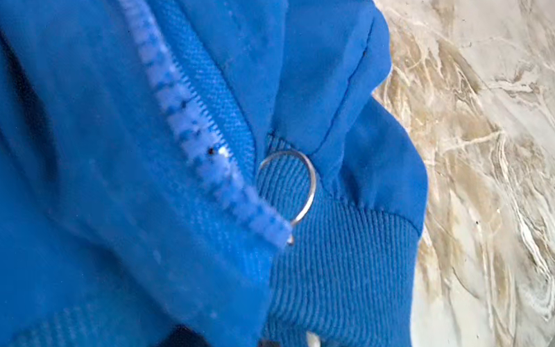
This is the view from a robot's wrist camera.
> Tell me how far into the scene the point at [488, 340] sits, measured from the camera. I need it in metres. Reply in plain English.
Along the camera's viewing axis, the point at [488, 340] is 0.24 m out.
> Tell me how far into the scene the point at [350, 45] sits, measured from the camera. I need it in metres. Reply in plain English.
The depth at the point at [350, 45] is 0.14 m.
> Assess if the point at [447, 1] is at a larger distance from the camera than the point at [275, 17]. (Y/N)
Y
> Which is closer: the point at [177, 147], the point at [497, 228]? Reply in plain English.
Of the point at [177, 147] and the point at [497, 228], the shallower in depth is the point at [177, 147].
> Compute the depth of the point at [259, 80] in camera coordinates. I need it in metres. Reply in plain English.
The camera sees the point at [259, 80] at a depth of 0.10 m.
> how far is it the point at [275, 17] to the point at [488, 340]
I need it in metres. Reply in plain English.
A string stretched from the point at [275, 17] to the point at [488, 340] would measure 0.20 m.
